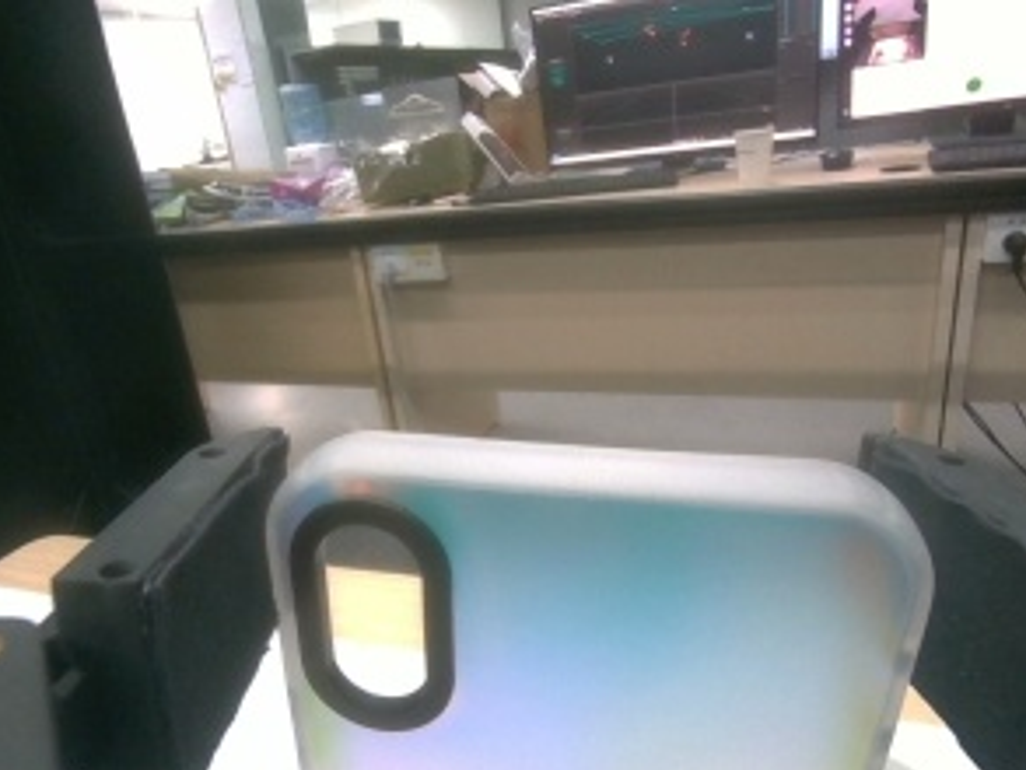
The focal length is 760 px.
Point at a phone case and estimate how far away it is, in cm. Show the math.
Location: (674, 603)
Opposite edges: (281, 637), (919, 637)
Apparent size = 919 − 281 = 638 px
Real size ≈ 7.0 cm
Distance from the camera = focal length × real size ÷ apparent size = 760 × 7.0 ÷ 638 = 8.3 cm
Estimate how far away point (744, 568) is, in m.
0.08
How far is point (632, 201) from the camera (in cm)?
145.7
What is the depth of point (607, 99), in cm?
175.6
